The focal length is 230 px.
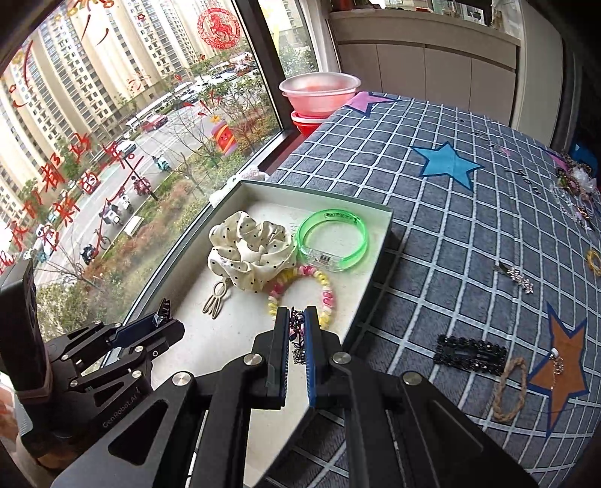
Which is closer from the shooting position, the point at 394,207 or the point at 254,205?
the point at 394,207

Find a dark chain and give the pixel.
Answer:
[297, 338]

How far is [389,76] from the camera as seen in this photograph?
1020 millimetres

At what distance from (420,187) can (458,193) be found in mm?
60

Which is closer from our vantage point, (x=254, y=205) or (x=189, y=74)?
(x=254, y=205)

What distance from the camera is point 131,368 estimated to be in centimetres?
11.3

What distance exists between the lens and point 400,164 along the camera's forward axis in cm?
30.8

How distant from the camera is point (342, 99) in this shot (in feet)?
2.827

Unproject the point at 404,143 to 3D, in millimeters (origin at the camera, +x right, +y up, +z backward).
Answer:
(192, 198, -336)

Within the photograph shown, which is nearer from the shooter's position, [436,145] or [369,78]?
[436,145]

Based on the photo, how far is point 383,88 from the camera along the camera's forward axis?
1.123 metres

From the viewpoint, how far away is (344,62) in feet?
3.483

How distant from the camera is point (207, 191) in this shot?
38.49 inches

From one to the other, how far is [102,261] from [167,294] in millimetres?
677

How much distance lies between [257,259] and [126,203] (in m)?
0.742

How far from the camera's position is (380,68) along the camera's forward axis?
1003 millimetres

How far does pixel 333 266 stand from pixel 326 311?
0.148 feet

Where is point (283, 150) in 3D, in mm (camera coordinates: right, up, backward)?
(-63, 595, -1199)
